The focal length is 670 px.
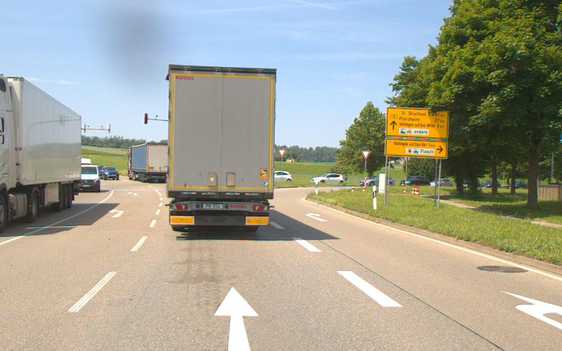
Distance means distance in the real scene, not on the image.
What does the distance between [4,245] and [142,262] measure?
4.05m

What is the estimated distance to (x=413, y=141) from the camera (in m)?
29.5

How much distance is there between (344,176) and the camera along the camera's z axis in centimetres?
7607

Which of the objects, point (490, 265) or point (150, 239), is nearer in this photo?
point (490, 265)

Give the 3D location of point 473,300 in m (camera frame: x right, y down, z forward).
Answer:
(2.45, 1.52, 8.65)

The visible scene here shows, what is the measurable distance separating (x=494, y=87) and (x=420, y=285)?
2417cm

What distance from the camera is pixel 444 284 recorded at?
998 centimetres

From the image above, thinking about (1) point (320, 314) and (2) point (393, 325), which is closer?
(2) point (393, 325)

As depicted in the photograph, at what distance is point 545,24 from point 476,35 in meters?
3.11

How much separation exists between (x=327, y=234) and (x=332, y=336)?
456 inches

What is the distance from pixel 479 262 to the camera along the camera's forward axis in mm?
12685

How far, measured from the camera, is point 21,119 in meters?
18.9

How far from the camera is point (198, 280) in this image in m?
9.86

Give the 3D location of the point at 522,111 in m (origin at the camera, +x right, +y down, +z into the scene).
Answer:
(9.62, -2.44, 27.12)

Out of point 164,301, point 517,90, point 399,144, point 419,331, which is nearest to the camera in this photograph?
point 419,331

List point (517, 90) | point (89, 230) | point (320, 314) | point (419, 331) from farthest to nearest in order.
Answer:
1. point (517, 90)
2. point (89, 230)
3. point (320, 314)
4. point (419, 331)

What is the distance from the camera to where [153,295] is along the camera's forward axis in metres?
8.55

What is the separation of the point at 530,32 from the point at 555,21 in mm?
1376

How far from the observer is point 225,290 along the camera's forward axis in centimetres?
911

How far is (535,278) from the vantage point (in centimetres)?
1072

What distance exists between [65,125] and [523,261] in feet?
62.5

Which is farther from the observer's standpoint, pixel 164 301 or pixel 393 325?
pixel 164 301

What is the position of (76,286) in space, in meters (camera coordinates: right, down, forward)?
(-2.78, 1.45, 9.08)
